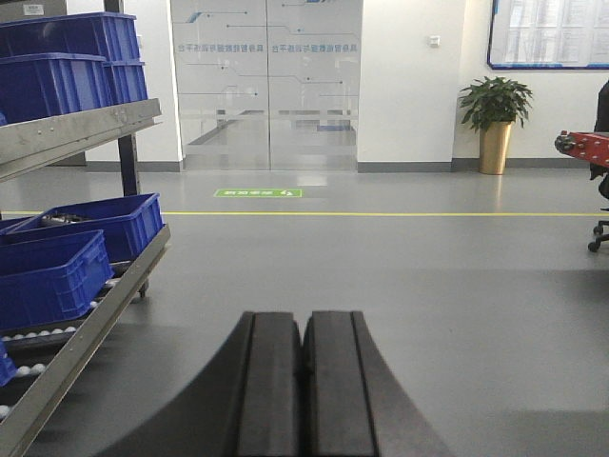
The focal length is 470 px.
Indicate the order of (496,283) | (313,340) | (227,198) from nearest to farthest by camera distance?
(313,340) < (496,283) < (227,198)

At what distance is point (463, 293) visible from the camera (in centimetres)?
216.4

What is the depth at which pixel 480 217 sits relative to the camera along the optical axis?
325.5 cm

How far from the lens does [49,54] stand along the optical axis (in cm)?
110.6

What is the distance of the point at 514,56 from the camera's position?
4.618 meters

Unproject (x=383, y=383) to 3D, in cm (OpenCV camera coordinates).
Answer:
(1.6, 3.4, 8.9)

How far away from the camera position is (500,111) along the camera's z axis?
4374 mm

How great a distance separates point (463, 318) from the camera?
76.49 inches

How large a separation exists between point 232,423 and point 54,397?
1.190 metres

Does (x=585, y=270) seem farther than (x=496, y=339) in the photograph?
Yes

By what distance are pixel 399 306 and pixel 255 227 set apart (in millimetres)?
1308

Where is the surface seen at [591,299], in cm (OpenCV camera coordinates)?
(132.6, 41.4, 210.2)

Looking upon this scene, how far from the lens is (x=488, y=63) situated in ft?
15.246

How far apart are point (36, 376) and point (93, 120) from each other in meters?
0.666

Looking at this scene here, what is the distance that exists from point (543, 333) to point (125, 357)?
1599 millimetres

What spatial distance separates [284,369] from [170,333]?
1870 mm

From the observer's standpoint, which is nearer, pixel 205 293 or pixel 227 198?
pixel 205 293

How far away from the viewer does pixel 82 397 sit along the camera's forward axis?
147.7cm

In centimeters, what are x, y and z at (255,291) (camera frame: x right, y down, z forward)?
(-19.3, 39.7, 218.1)

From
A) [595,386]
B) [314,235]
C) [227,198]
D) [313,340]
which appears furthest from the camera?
[227,198]

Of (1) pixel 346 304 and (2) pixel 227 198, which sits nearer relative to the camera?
(1) pixel 346 304

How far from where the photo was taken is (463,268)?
2428 millimetres

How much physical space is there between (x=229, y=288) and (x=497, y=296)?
1.237 m
